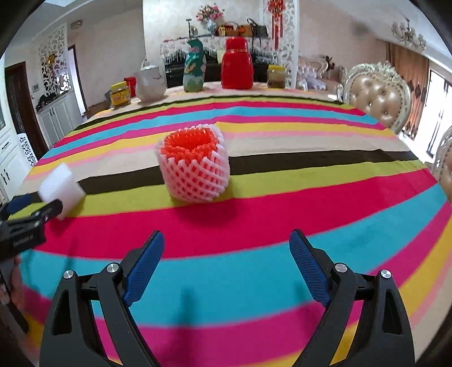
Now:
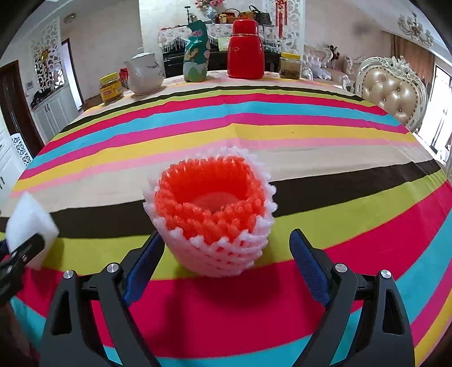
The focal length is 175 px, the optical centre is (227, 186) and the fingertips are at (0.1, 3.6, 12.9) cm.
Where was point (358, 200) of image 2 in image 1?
[311, 168]
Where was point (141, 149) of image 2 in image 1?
[149, 140]
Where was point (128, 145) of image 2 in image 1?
[138, 137]
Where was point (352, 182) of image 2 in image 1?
[310, 158]
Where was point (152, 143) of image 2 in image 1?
[157, 136]
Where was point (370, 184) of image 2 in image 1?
[327, 160]
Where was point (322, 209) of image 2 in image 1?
[277, 172]
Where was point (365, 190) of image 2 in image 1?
[320, 163]
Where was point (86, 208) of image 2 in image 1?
[106, 176]
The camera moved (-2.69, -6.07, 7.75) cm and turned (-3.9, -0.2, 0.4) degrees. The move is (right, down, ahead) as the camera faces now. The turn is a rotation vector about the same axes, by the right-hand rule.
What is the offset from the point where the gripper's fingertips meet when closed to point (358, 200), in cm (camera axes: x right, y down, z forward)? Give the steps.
Match in image 1: (311, 168)
Lens distortion: too large to triangulate
Estimated depth ≈ 16.4 cm
Right of the camera ≈ 15.6 cm
Down from the camera ≈ 1.6 cm
Offset = (right, down, depth) - fingertips = (15.6, 1.6, 16.4) - (0.1, 3.6, 12.9) = (15.5, -2.0, 3.5) cm
Between the fingers? no
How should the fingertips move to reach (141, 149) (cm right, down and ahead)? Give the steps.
Match in image 1: (149, 140)
Lens distortion: too large to triangulate
Estimated depth ≈ 24.2 cm
Right of the camera ≈ -13.4 cm
Down from the camera ≈ -5.7 cm
Offset = (right, down, depth) - fingertips = (-13.4, -5.7, 24.2) - (0.1, 3.6, 12.9) = (-13.5, -9.3, 11.3) cm
Between the fingers? no
